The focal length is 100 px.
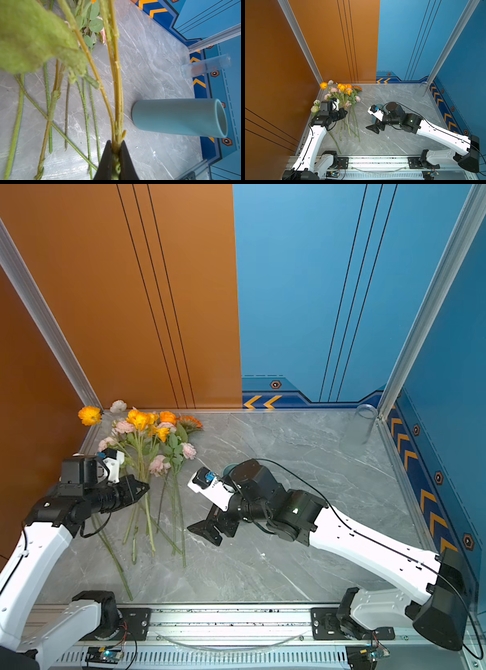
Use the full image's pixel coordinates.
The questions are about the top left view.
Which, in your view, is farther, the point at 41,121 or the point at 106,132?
the point at 106,132

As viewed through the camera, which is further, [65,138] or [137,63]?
[137,63]

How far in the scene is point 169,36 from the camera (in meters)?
0.617

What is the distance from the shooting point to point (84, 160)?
24.8cm

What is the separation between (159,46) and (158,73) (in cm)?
14.2

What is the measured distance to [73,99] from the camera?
25.0 centimetres

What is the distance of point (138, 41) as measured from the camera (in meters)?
0.434

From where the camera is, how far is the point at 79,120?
0.829ft

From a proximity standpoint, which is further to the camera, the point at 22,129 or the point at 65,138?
the point at 65,138

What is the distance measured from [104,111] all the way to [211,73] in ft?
2.669

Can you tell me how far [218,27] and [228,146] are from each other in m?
0.668

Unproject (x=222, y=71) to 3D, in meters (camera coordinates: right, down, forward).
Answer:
(0.653, -0.112, 0.682)

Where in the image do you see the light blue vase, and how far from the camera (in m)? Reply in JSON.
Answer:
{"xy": [178, 117], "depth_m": 0.238}

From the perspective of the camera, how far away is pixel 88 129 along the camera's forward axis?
26.1cm

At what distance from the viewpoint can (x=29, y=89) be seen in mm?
202

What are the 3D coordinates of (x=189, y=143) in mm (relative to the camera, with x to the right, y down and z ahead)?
(384, 279, 585)

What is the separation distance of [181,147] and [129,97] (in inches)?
16.01

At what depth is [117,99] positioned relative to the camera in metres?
0.083
